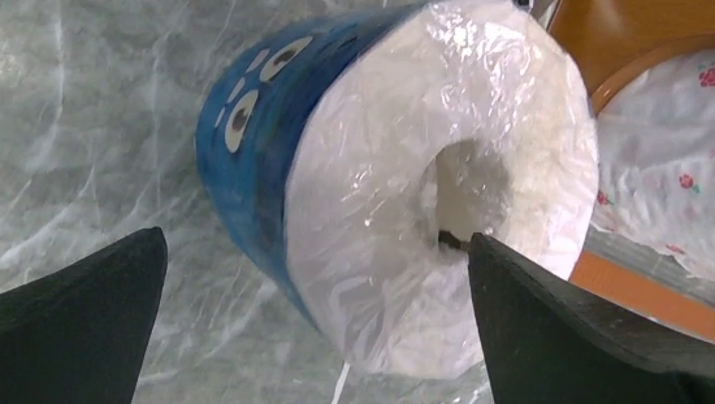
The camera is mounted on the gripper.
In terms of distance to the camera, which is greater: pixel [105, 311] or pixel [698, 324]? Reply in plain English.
Looks like pixel [698, 324].
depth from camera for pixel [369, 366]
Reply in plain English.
Close to 157 millimetres.
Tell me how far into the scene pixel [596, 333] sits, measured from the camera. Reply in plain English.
Around 85 millimetres.
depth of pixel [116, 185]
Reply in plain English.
211 millimetres or so.
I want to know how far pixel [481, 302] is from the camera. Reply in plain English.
I'd estimate 140 millimetres.
